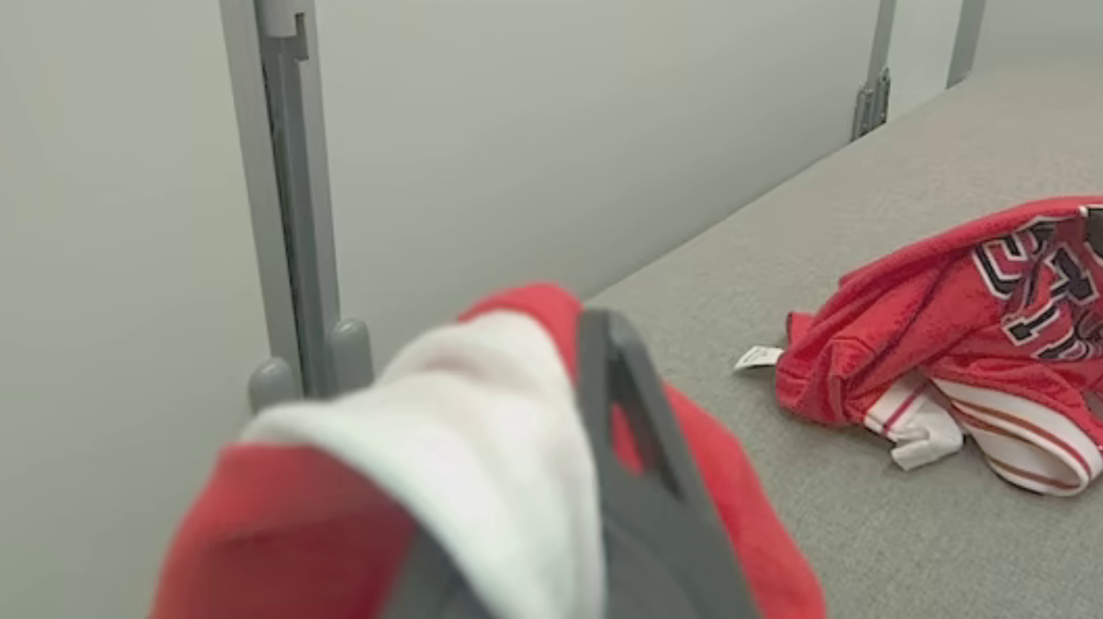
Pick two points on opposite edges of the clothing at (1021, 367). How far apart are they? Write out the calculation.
Actual size: about 13.2 cm
Edge pixels: (1017, 485), (1027, 204)
Size in the image = sqrt((1027 - 1017)^2 + (485 - 204)^2) = 281 px
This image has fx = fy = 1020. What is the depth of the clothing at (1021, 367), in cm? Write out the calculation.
Depth = focal length * actual size / size in the image = 1020 * 13.2 / 281 = 47.9 cm
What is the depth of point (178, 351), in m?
0.72
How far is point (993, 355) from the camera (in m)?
0.48
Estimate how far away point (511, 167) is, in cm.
96.6
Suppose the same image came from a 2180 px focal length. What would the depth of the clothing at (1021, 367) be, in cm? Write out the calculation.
Depth = focal length * actual size / size in the image = 2180 * 13.2 / 281 = 102.4 cm
